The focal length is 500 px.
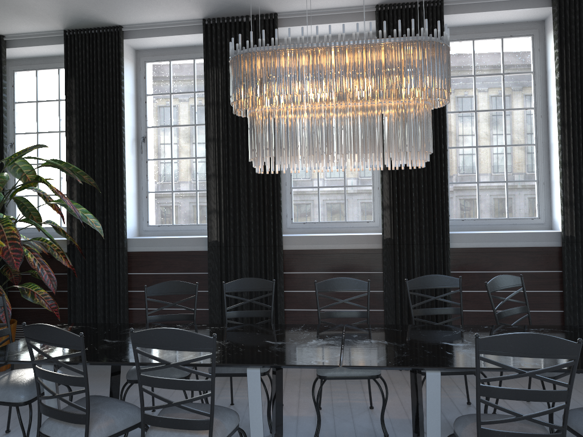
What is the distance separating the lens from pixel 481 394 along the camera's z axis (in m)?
2.08

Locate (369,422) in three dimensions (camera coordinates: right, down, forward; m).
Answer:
(0.53, 1.53, 3.44)

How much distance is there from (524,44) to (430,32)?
41.0 inches

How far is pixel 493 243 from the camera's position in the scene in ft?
14.8

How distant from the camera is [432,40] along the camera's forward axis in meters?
2.67

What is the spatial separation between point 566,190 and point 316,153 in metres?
2.73

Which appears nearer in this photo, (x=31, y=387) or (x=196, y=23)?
(x=31, y=387)

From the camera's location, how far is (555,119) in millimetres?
4584

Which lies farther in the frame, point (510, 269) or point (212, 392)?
point (510, 269)

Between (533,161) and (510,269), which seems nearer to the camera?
(510,269)

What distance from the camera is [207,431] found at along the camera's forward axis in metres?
2.34

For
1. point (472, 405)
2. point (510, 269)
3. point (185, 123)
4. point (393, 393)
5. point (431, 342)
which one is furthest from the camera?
point (185, 123)

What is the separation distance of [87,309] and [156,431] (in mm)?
2933

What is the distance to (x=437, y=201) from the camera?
14.8 ft

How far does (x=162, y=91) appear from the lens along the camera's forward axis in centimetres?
535

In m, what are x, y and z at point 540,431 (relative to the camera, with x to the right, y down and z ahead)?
(1.10, 1.03, 2.24)

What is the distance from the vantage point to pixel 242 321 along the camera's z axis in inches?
187

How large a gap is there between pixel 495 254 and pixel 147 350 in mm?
3127

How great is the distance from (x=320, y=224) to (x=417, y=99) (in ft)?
8.28

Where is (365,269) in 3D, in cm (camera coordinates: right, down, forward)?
(69, 66, 465)

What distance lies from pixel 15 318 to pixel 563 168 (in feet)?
17.8

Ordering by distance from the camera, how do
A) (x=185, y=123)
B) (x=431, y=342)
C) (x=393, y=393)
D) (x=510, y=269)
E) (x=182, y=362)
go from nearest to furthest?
(x=182, y=362), (x=431, y=342), (x=393, y=393), (x=510, y=269), (x=185, y=123)

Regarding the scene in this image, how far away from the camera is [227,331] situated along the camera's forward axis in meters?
3.21
